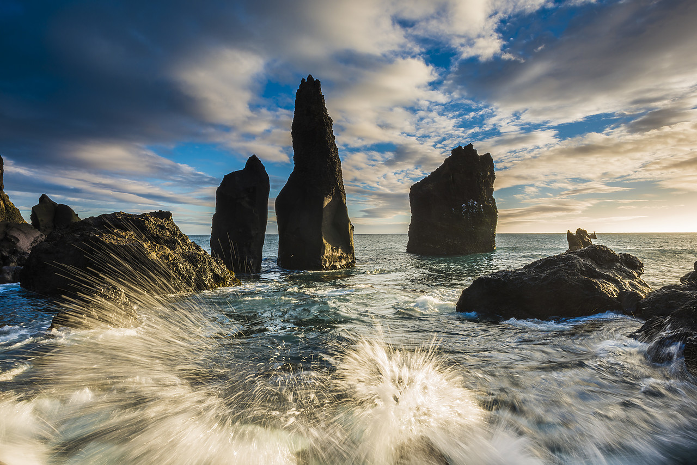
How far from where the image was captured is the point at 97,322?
4.93 metres

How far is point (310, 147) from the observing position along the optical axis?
18.8 m

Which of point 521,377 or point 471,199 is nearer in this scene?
point 521,377

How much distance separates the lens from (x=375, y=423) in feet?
8.31

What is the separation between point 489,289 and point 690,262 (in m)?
24.1

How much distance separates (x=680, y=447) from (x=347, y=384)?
9.52ft

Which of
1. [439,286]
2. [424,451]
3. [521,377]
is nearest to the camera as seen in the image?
[424,451]

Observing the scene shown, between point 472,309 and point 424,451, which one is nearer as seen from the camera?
point 424,451

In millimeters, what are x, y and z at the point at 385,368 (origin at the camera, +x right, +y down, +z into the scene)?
(470, 1736, 3684)

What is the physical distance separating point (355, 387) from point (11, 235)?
745 inches

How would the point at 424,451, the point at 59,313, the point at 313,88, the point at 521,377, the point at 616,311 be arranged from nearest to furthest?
1. the point at 424,451
2. the point at 521,377
3. the point at 59,313
4. the point at 616,311
5. the point at 313,88

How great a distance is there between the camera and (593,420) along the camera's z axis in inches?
104

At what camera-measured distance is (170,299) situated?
7.49 meters

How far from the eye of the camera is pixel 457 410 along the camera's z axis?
9.04ft

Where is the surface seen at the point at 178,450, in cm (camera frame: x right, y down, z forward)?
(-128, 164, 217)

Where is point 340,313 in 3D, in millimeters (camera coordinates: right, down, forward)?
(-200, 1928, 6828)

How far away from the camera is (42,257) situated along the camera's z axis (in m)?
7.67

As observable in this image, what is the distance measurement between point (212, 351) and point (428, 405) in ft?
10.2

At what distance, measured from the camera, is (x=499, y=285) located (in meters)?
6.78

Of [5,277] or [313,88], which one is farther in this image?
[313,88]

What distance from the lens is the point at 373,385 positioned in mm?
3203

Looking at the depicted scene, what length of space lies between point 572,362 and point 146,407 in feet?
16.4

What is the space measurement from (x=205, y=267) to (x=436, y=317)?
7490 mm
